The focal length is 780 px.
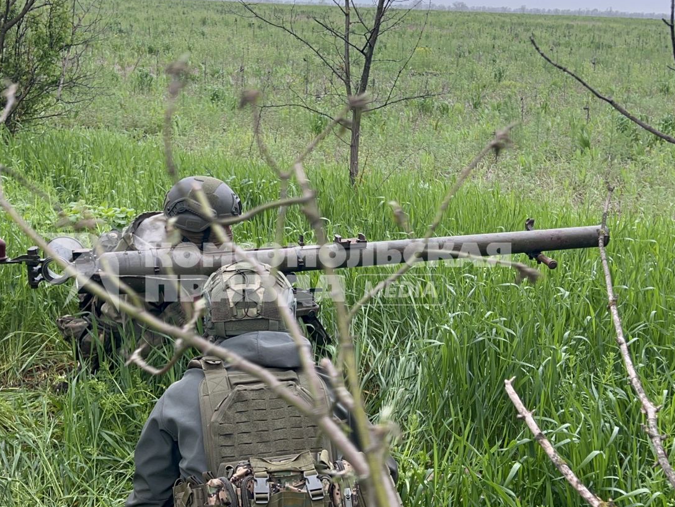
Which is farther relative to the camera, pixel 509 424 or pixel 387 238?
pixel 387 238

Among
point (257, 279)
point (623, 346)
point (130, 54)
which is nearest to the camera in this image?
point (623, 346)

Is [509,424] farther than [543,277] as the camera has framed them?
No

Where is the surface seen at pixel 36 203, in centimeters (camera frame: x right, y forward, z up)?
(-218, 554, 36)

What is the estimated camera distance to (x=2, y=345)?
417 centimetres

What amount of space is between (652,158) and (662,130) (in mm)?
2158

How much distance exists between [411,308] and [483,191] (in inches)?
104

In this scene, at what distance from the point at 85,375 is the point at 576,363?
2.37m

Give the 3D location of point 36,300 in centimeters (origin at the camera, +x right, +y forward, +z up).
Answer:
(-170, 431, -26)

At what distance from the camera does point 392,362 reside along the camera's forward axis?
411 centimetres

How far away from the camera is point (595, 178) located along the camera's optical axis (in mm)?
9354

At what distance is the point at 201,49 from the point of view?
72.2 feet

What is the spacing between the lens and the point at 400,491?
3.08 metres

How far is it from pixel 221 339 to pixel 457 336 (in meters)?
1.53

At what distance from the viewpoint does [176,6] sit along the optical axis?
37.4 meters

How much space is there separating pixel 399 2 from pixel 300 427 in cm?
485

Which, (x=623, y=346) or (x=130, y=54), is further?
(x=130, y=54)

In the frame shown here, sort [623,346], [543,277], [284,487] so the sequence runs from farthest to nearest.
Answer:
[543,277], [284,487], [623,346]

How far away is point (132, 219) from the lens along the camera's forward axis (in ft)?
14.3

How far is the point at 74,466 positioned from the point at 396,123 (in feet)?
34.3

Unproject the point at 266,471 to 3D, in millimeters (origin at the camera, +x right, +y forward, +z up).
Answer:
(-215, 2359, -661)

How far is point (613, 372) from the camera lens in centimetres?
379

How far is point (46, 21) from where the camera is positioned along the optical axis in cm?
862
